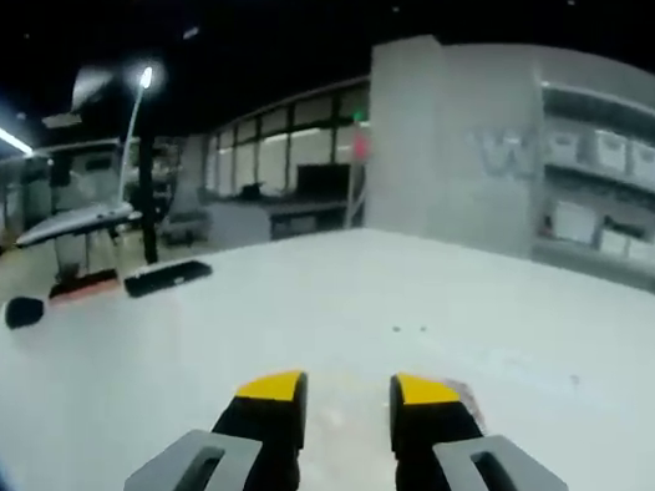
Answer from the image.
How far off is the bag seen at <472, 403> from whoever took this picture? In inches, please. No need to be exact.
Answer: 7
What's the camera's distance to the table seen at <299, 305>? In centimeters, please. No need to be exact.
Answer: 36
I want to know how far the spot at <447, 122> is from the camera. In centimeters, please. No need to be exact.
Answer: 211
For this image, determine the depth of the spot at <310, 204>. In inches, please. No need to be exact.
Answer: 92
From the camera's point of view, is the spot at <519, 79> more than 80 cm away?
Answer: Yes
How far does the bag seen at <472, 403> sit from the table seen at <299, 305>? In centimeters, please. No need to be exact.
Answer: 26
